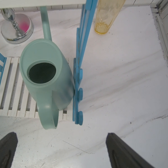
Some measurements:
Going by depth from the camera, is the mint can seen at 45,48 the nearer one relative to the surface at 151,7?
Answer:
Yes.
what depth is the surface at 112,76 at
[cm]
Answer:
38.2 cm.
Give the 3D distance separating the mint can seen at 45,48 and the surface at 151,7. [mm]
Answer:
593 mm.
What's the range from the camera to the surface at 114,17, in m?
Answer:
0.367 m.
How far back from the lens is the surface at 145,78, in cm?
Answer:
39.7 cm.
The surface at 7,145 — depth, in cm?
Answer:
6.6 cm.
